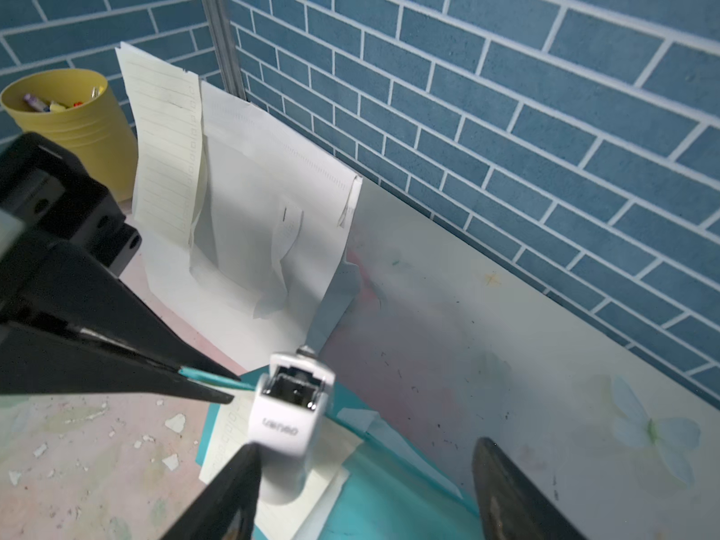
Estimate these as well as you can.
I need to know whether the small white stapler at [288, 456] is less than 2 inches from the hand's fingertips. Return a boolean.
true
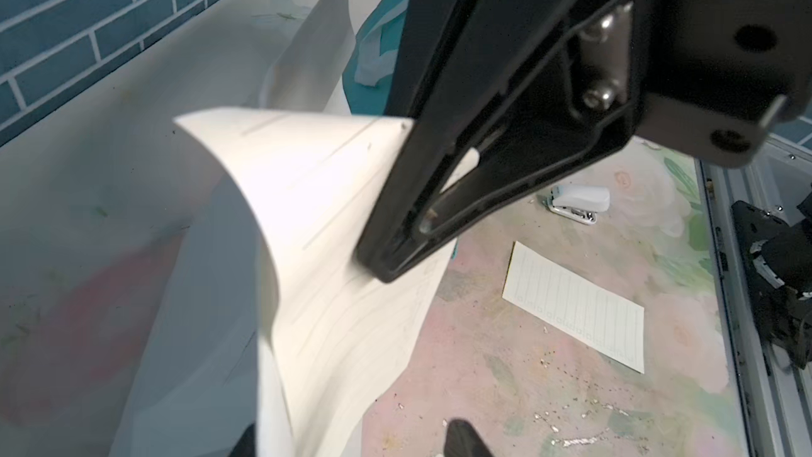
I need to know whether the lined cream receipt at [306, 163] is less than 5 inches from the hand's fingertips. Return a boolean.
true
